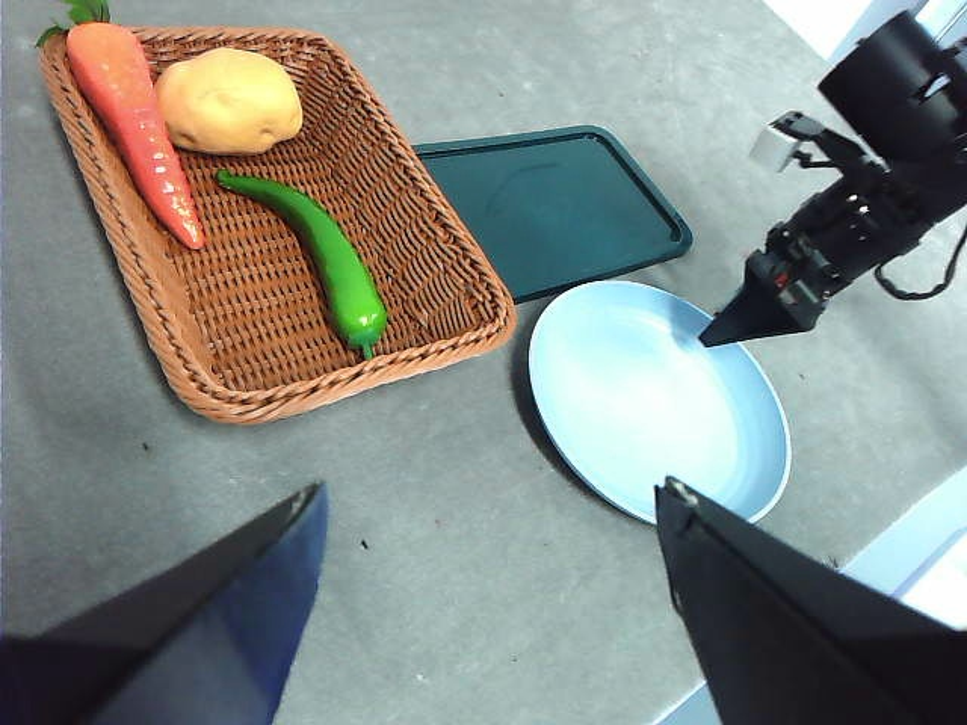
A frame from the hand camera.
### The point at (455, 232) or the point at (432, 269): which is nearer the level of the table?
The point at (432, 269).

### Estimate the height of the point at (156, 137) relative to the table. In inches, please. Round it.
2 inches.

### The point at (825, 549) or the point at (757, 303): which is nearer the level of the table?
The point at (825, 549).

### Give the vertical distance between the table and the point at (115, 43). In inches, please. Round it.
3 inches.

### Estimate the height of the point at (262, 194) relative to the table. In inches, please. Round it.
1 inch.

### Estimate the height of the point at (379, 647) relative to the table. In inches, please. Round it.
0 inches.

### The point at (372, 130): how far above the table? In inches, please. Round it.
2 inches.

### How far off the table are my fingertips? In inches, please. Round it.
9 inches.

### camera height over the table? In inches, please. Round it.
14 inches.

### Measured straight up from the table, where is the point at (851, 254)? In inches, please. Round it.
6 inches.

